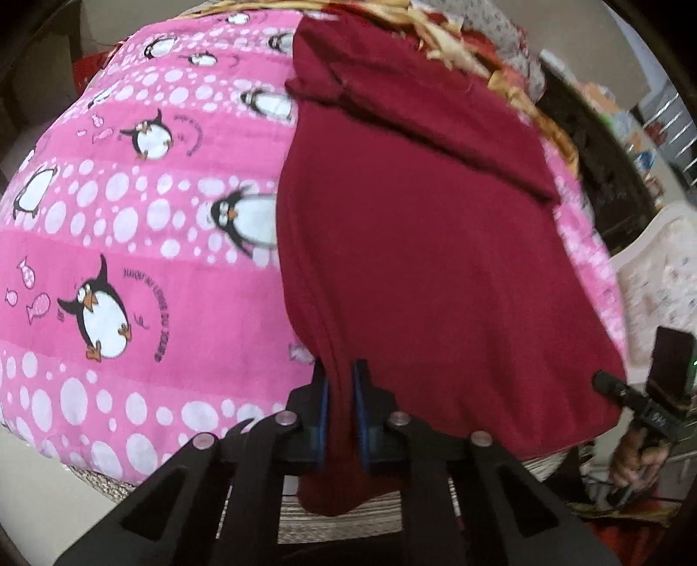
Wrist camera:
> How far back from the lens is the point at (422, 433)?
around 2.6 in
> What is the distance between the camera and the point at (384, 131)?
around 8.3 in
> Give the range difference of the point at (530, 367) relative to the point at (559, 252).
around -2.9 in
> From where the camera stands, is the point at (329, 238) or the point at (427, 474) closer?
the point at (427, 474)
